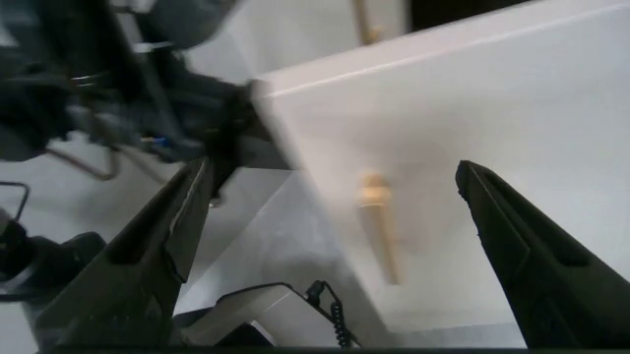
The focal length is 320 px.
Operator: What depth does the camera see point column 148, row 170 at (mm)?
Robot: Point column 148, row 170 sits about 727 mm away.
